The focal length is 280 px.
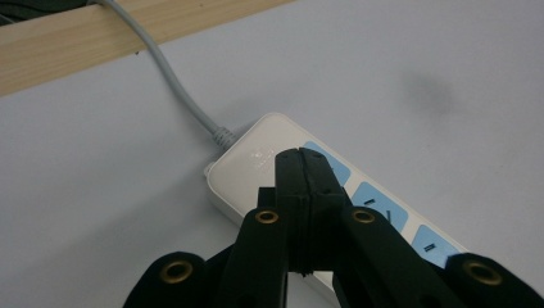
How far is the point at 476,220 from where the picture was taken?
20.7 centimetres

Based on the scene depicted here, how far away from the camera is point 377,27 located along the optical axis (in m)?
0.287

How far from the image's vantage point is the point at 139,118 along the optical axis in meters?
0.196

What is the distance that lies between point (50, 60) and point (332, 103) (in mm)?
234

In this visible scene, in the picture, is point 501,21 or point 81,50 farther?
point 501,21

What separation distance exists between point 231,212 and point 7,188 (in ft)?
0.440

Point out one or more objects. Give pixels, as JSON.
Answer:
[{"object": "cord", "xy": [173, 80]}]

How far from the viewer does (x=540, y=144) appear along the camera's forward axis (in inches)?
9.95

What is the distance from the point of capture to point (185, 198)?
0.178 meters

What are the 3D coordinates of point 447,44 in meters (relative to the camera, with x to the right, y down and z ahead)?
(0.186, -0.117, 0.295)

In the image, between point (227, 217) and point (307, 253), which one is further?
point (227, 217)

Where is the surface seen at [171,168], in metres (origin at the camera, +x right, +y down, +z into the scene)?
(-0.067, 0.010, 0.184)

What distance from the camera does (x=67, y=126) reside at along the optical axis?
185 mm

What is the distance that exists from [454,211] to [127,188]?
0.758ft

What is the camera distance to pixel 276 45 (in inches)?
9.85

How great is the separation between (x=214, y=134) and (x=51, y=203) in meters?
0.104

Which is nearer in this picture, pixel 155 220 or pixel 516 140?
pixel 155 220

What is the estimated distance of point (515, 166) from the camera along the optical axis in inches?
9.30
